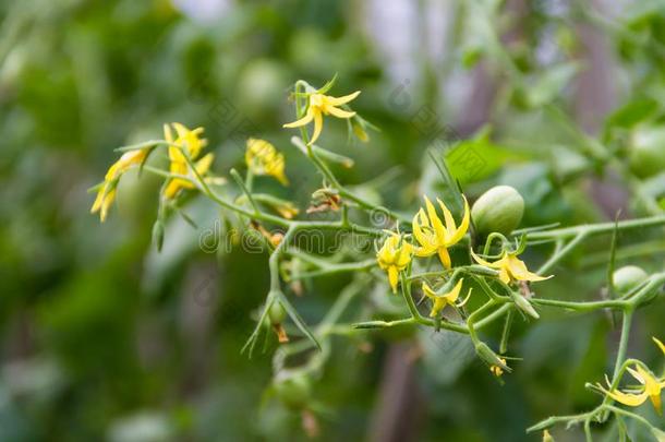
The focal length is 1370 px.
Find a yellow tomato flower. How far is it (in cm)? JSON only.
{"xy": [509, 267], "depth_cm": 33.5}
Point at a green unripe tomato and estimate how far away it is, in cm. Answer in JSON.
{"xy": [498, 210], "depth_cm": 35.9}
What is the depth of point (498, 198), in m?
0.360
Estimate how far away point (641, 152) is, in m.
0.468
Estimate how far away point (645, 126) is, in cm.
48.4
